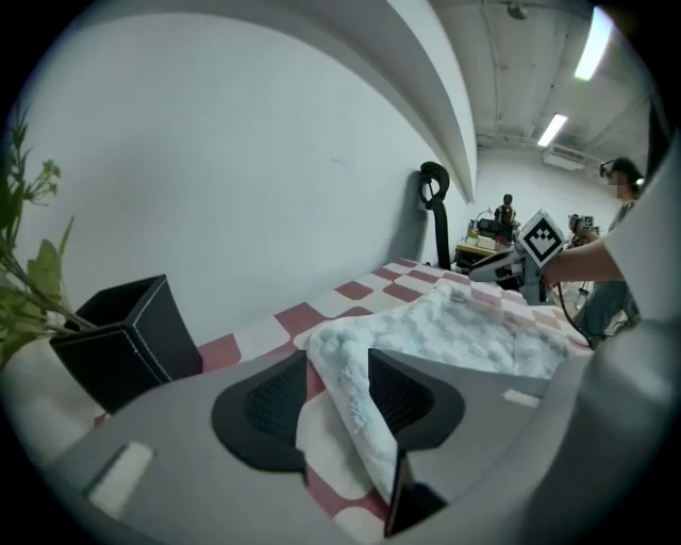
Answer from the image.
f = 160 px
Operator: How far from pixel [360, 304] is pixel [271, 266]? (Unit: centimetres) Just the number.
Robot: 18.1
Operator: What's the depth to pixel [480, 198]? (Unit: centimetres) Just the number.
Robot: 300.1
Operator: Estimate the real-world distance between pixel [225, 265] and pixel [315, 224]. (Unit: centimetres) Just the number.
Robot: 19.6
